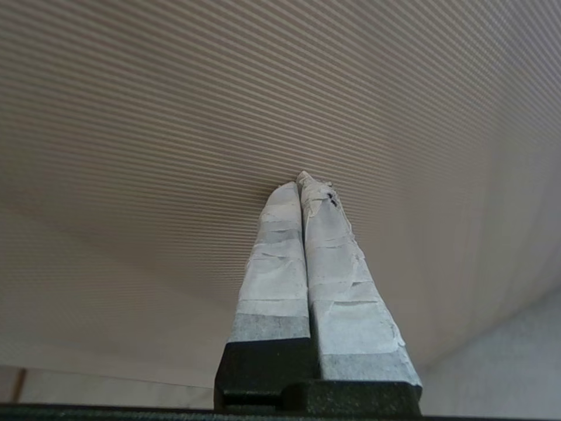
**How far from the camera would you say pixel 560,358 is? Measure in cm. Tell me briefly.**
Roughly 60cm from the viewpoint.

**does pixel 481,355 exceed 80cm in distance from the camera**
no

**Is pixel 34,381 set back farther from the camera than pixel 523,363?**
yes

